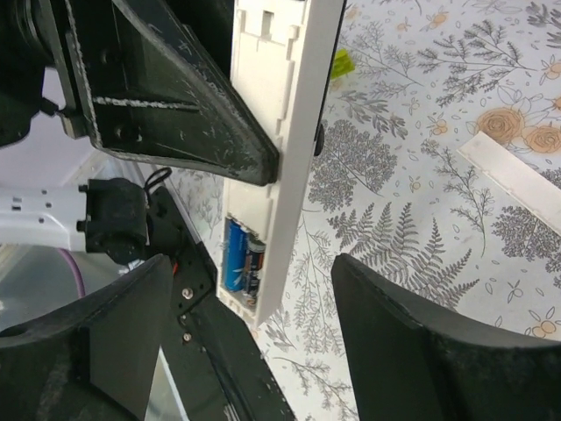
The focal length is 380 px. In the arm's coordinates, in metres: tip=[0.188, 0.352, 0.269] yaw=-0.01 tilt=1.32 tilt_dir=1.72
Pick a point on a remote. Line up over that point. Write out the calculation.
Remote: pixel (284, 149)
Going straight down, the gripper lands at: (276, 272)
Offset right in the picture ~ 0.027 m
Offset up in the picture ~ 0.030 m
Picture right, in the arm's axes = (cos(yaw), sin(yaw)) = (cos(-0.01), sin(-0.01)) = (1.000, -0.010)
Picture up, in the arm's axes = (-sin(yaw), cos(yaw)) = (0.010, 1.000)
Move = offset right * picture right + offset up * picture up = 0.027 * (1.000, -0.010) + 0.030 * (0.010, 1.000) = (0.027, 0.030) m
Target = tip + move = (0.188, 0.352) + (0.027, 0.030) = (0.215, 0.382) m
Distance to move = sqrt(0.027**2 + 0.030**2) = 0.040 m
Lined up before moving (within 0.02 m)? 0.040 >= 0.02, so no
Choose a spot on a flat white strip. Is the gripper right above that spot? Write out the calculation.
Flat white strip: pixel (545, 197)
Going straight down, the gripper lands at: (276, 272)
Offset right in the picture ~ 0.136 m
Offset up in the picture ~ 0.098 m
Picture right, in the arm's axes = (cos(yaw), sin(yaw)) = (cos(-0.01), sin(-0.01)) = (1.000, -0.010)
Picture up, in the arm's axes = (-sin(yaw), cos(yaw)) = (0.010, 1.000)
Move = offset right * picture right + offset up * picture up = 0.136 * (1.000, -0.010) + 0.098 * (0.010, 1.000) = (0.137, 0.097) m
Target = tip + move = (0.188, 0.352) + (0.137, 0.097) = (0.325, 0.449) m
Distance to move = sqrt(0.137**2 + 0.097**2) = 0.168 m
Lined up (within 0.02 m)? 0.168 >= 0.02, so no
